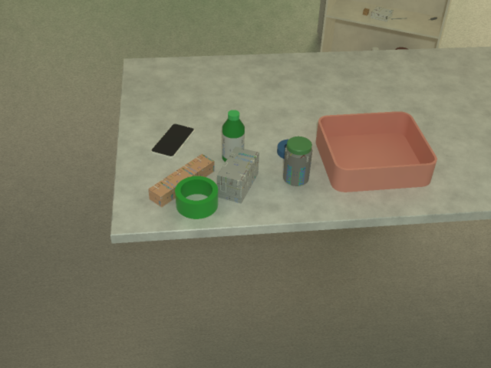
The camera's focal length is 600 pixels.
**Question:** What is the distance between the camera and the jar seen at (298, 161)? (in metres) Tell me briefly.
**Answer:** 1.47 m or so.

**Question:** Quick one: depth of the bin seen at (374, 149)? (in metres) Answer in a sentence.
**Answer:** I'd estimate 1.65 m.

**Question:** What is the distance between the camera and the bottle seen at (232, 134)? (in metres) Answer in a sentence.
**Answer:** It's about 1.53 m away.

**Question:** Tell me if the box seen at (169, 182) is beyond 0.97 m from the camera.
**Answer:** yes

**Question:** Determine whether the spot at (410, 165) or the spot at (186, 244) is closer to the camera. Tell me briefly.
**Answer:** The spot at (410, 165).

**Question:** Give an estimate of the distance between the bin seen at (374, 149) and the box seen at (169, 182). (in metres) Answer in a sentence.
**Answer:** My estimate is 0.57 m.

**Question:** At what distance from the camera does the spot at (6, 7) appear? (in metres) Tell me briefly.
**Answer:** About 4.12 m from the camera.

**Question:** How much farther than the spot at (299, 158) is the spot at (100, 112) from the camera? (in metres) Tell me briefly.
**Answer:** by 1.73 m

